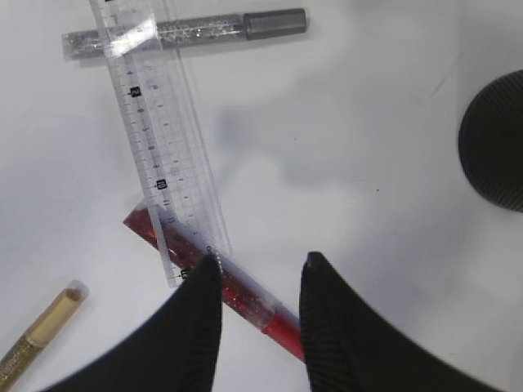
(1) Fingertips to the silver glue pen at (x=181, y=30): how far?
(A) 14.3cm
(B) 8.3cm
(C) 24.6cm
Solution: A
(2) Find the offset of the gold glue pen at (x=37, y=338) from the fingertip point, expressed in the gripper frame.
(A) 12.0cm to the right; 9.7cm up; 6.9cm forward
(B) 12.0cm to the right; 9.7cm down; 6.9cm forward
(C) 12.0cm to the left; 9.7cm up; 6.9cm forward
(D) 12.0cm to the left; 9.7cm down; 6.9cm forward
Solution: D
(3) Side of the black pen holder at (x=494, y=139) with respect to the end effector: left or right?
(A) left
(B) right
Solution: B
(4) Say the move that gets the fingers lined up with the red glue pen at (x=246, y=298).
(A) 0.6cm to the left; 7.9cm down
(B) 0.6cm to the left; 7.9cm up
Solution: A
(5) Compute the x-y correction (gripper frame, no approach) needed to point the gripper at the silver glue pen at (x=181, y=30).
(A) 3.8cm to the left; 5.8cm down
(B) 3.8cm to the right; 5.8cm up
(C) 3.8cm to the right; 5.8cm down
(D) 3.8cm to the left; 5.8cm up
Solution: D
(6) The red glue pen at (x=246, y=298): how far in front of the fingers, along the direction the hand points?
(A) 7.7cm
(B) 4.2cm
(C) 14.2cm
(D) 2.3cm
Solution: A
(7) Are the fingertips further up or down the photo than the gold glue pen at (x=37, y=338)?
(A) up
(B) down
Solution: A
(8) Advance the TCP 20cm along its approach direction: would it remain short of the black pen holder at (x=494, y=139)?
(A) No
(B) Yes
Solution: A
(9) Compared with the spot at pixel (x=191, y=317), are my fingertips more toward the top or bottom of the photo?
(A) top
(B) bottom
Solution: A
